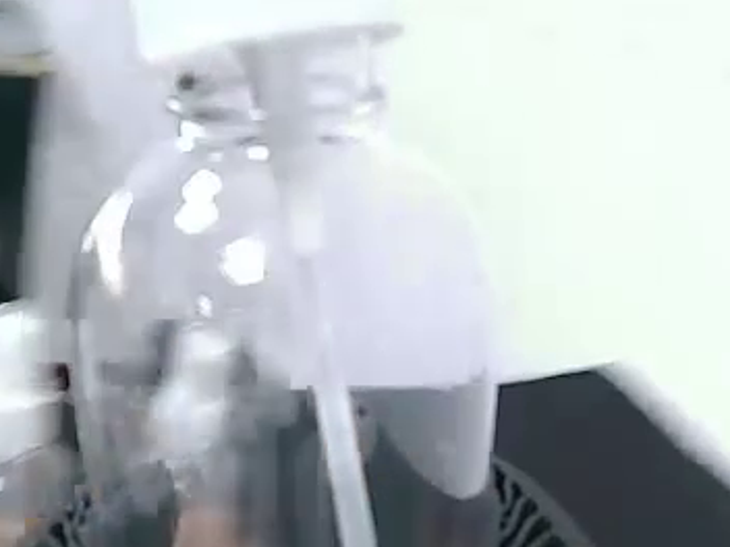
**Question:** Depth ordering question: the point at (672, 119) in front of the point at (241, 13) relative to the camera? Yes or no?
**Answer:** No

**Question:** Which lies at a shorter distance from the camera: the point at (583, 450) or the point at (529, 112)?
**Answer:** In the depth comparison of the point at (583, 450) and the point at (529, 112), the closer one is the point at (583, 450).

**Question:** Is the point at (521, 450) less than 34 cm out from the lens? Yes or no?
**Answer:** No

